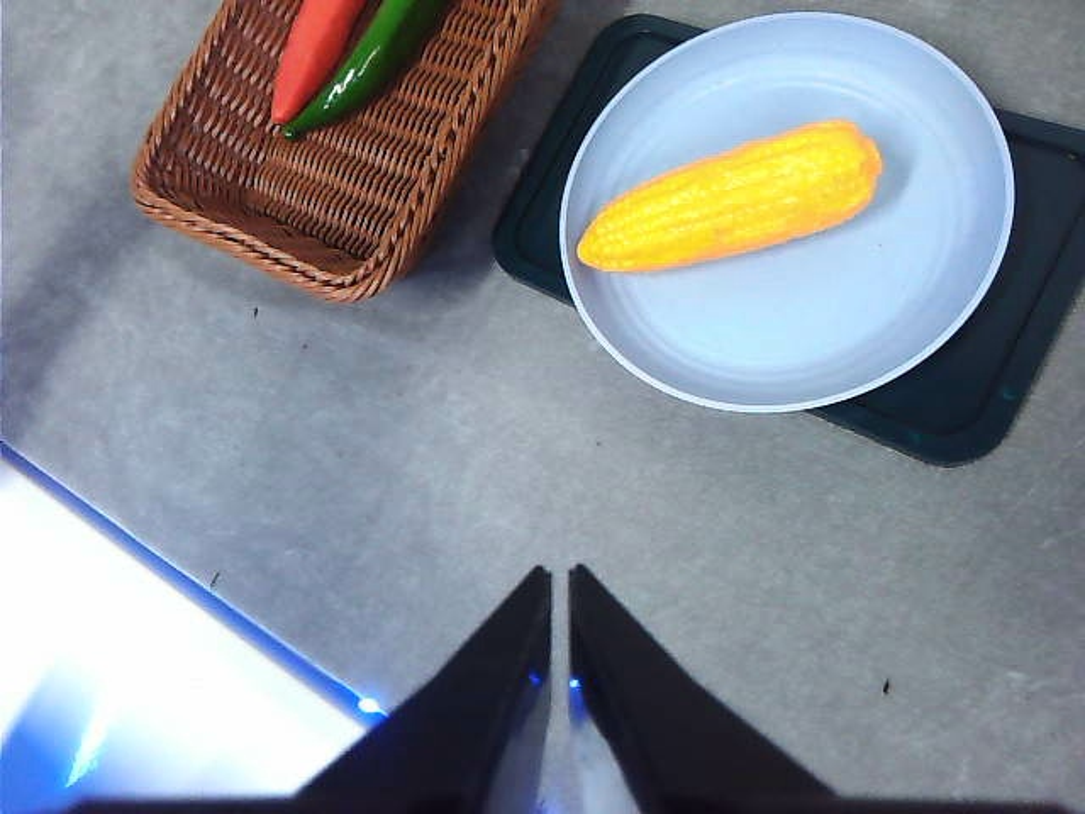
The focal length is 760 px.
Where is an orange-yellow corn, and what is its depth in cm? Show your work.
Pixel: (733, 195)
Edges: (577, 251), (880, 157)
Span in pixels = √((880 - 577)² + (251 - 157)²) = 317 px
True span ≈ 13.7 cm
Depth = focal length × true span / span in pixels = 760 × 13.7 / 317 = 32.8 cm
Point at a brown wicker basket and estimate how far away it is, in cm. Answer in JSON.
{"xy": [329, 189], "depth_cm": 45.0}
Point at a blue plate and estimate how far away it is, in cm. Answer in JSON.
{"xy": [812, 323], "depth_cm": 35.3}
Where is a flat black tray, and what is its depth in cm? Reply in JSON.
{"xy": [950, 409], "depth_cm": 33.0}
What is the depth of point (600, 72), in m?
0.42
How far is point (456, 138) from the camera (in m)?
0.38
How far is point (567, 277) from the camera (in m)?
0.37
